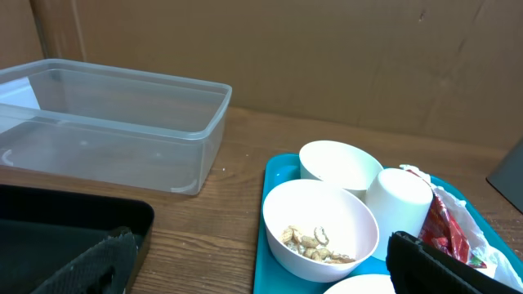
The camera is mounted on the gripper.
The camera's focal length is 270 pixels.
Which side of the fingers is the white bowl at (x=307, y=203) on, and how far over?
5.4 centimeters to the right.
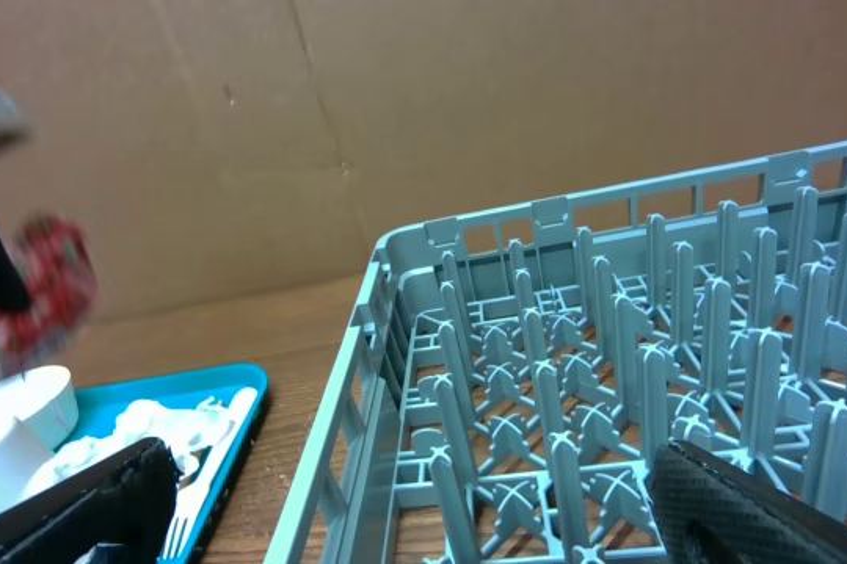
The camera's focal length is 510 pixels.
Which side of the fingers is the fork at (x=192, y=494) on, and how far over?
15.4 centimeters to the left.
